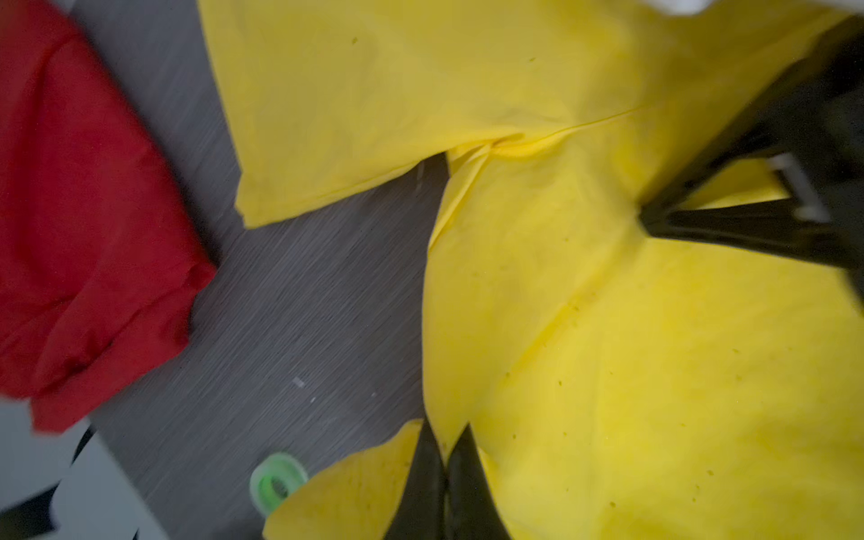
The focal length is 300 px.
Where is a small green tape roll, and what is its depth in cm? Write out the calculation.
Location: (278, 483)
Endpoints: (252, 501), (297, 460)
Size in the image = √((297 - 252)² + (501 - 460)²) = 61 px
Real size ≈ 5.2 cm
Depth = focal length × real size / size in the image = 300 × 5.2 / 61 = 25.6 cm
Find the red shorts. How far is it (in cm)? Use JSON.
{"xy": [83, 233], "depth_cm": 24.1}
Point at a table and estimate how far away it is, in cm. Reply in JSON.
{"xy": [303, 304], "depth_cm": 24.1}
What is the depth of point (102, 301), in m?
0.235
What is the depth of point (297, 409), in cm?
25.2
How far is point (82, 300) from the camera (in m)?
0.233
